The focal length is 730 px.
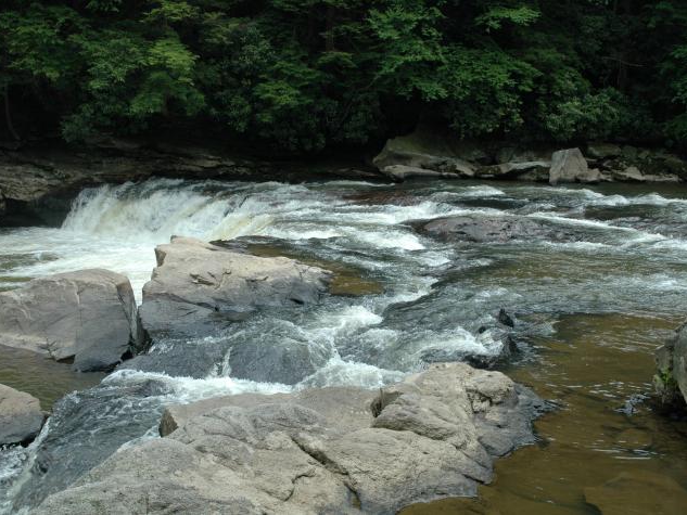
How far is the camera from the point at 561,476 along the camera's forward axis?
507 cm

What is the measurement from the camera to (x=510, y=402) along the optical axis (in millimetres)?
6013

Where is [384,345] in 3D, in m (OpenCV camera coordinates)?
(0.45, 0.96, 7.99)

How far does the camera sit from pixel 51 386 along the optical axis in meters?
7.65

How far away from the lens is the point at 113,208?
58.9 ft

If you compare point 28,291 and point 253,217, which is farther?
point 253,217

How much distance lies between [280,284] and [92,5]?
44.8ft

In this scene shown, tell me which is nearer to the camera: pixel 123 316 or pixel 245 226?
pixel 123 316

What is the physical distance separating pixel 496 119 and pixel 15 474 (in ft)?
57.9

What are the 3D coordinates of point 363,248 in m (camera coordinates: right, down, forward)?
(0.33, -0.15, 12.24)

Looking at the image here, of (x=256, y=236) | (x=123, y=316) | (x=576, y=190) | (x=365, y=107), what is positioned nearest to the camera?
(x=123, y=316)

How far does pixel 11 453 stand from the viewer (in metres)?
6.04

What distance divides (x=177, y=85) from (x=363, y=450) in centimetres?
1590

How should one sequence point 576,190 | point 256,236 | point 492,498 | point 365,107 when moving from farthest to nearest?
point 365,107
point 576,190
point 256,236
point 492,498

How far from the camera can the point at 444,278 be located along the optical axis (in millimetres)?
10542

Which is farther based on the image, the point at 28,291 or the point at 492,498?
the point at 28,291

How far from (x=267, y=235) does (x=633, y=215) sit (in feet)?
23.7

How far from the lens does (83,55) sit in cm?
1903

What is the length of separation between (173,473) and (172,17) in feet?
56.6

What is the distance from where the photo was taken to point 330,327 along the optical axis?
8506 mm

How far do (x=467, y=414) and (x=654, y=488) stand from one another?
136 centimetres

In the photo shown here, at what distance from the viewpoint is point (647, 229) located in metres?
13.7

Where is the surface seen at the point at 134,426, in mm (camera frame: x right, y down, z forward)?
(-1801, 1456, 6259)
